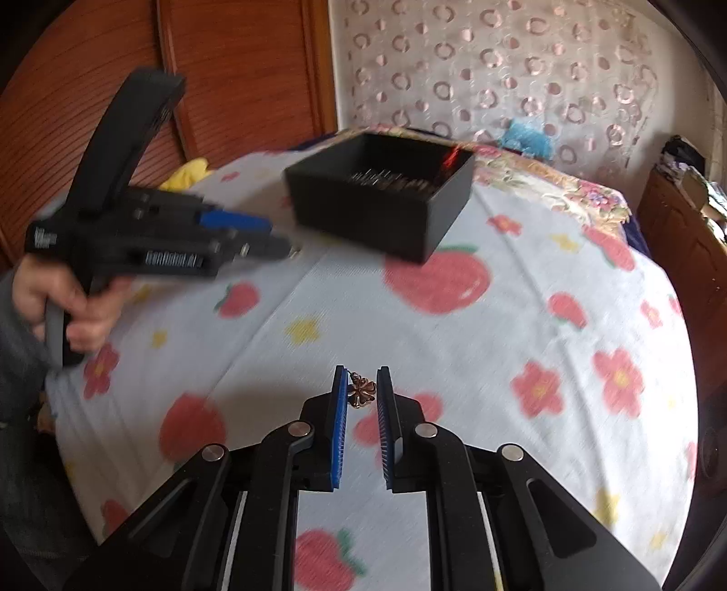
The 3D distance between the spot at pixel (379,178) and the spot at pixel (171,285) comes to 23.8 cm.
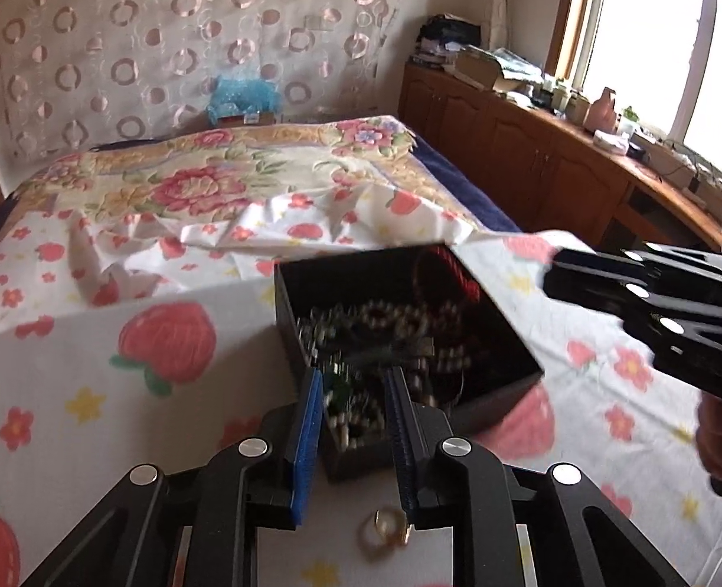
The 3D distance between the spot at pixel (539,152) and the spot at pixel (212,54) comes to 163.8 cm.
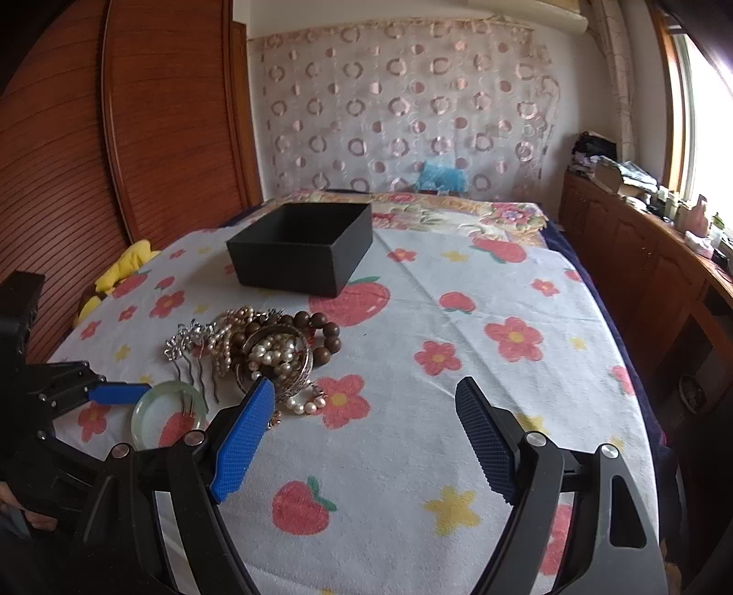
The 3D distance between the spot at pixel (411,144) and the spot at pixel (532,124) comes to 93.2 cm.
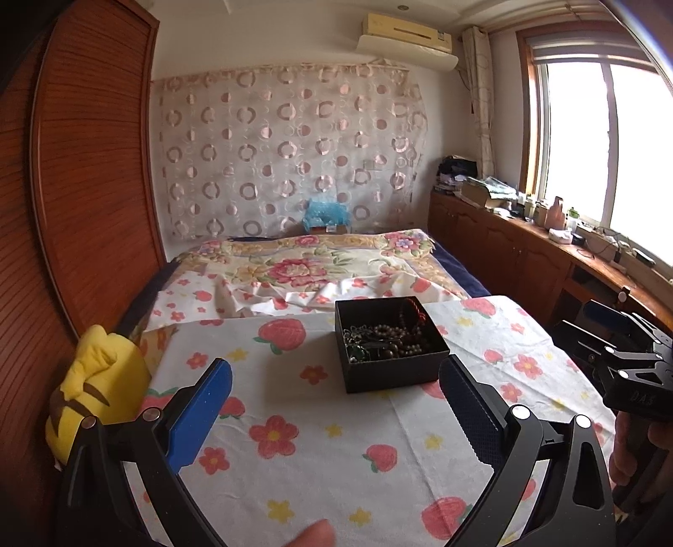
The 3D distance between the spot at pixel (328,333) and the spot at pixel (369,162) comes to 194.0 cm.
